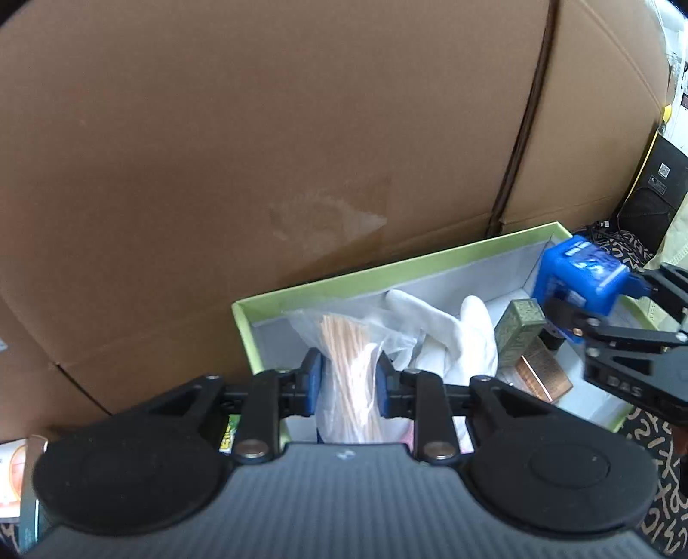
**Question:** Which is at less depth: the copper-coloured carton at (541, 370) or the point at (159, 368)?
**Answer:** Comparing the copper-coloured carton at (541, 370) and the point at (159, 368), the smaller distance from the camera belongs to the point at (159, 368).

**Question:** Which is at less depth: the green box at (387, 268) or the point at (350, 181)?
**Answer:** Comparing the green box at (387, 268) and the point at (350, 181), the smaller distance from the camera belongs to the point at (350, 181).

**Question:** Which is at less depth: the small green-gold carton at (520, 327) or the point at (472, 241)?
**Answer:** Comparing the small green-gold carton at (520, 327) and the point at (472, 241), the smaller distance from the camera belongs to the small green-gold carton at (520, 327).

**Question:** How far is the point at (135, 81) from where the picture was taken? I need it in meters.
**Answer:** The distance from the camera to the point at (135, 81) is 0.073 m.

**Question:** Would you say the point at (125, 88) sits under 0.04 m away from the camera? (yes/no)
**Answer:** no

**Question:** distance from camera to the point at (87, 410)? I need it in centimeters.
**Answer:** The point at (87, 410) sits 14.6 cm from the camera.

